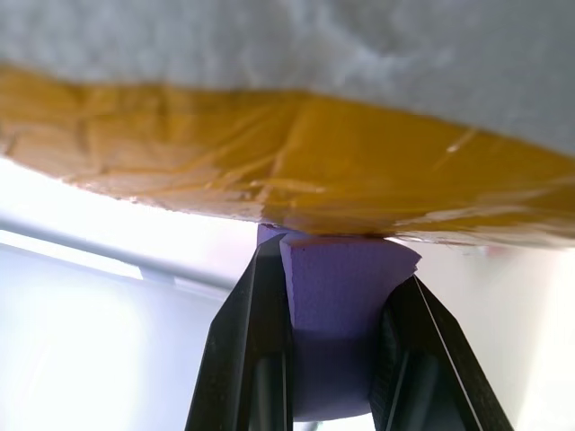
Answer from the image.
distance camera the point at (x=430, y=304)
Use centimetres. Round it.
7 cm

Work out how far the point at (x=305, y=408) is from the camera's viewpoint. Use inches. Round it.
3 in

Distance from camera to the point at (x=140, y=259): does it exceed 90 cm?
nope

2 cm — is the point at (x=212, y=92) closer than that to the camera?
nope

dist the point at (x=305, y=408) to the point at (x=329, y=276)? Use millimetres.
29 mm

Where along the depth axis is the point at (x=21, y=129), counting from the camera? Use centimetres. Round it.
4 cm

